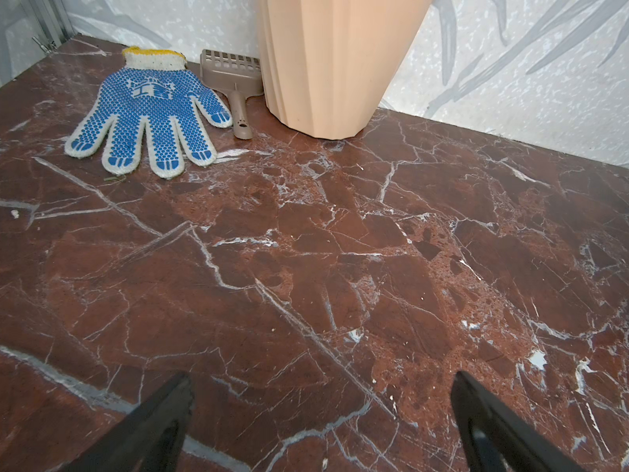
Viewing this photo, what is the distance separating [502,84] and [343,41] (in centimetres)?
37.0

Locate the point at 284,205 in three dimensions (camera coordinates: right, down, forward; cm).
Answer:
(-3.0, -3.0, 27.6)

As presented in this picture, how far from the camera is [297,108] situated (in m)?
0.32

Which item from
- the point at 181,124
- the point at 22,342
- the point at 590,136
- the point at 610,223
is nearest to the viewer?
the point at 22,342

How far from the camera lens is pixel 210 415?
0.17m

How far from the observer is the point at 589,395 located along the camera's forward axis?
22.5cm

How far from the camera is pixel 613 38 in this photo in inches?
15.73

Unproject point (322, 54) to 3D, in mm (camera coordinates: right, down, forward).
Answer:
(8, -168, 260)

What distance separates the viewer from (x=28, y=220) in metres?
0.21

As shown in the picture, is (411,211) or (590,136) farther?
(590,136)

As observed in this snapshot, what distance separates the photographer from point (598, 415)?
0.22 metres

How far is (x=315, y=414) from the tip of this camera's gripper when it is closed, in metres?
0.10

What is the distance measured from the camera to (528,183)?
1.327 ft

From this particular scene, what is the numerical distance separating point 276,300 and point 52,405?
0.14m

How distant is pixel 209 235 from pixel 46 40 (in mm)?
411

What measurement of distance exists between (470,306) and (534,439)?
215mm

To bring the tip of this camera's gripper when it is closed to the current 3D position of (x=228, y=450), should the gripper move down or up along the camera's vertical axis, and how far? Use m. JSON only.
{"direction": "down", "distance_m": 0.068}

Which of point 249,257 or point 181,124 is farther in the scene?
point 181,124

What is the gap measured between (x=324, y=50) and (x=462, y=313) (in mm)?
271

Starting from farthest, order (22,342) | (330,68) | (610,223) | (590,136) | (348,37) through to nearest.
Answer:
1. (590,136)
2. (610,223)
3. (330,68)
4. (348,37)
5. (22,342)

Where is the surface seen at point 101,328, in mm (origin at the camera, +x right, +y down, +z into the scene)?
(-142, 58, 181)

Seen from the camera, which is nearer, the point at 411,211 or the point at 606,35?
the point at 411,211

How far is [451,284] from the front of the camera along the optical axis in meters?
0.26

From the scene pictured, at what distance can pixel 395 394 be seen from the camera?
0.19m

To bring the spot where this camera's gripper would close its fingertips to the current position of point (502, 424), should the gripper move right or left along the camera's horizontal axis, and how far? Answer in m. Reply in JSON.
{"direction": "right", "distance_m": 0.047}

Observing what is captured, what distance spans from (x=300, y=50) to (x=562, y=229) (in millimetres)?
404

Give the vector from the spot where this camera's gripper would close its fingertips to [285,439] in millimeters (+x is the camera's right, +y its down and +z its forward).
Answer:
(-20, 69, 73)
